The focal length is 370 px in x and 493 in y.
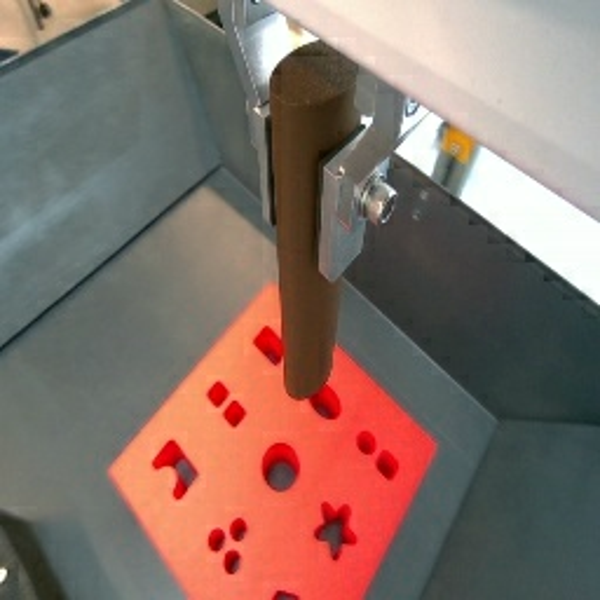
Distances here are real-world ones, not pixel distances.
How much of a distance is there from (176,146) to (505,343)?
0.491 metres

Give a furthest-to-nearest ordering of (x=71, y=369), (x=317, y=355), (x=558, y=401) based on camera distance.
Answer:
(x=71, y=369) → (x=558, y=401) → (x=317, y=355)

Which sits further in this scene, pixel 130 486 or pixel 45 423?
pixel 45 423

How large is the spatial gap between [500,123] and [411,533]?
38.3 cm

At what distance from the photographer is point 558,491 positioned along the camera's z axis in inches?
13.26

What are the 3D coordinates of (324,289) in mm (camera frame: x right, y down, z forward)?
(14, -4, 166)

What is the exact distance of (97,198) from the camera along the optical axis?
503 mm

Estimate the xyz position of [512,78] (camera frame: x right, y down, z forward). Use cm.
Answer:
(3.7, -2.8, 6.2)

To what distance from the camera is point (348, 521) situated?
13.36 inches

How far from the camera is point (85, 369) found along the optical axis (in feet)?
1.453

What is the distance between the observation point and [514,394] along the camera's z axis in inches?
16.01

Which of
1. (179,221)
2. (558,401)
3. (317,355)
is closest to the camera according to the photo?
(317,355)

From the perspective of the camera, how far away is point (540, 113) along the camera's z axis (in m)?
0.061

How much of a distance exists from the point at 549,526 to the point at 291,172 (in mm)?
354

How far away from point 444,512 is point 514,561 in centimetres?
7.4

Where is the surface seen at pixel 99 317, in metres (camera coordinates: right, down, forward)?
(-0.252, 0.017, 0.473)

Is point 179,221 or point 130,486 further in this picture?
point 179,221

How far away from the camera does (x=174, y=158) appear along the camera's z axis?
560 mm

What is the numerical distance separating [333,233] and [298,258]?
0.081 ft

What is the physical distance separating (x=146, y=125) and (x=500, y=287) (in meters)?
0.496

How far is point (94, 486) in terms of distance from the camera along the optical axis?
387 mm

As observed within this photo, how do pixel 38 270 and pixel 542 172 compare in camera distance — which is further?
pixel 38 270

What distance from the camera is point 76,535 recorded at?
0.367 meters
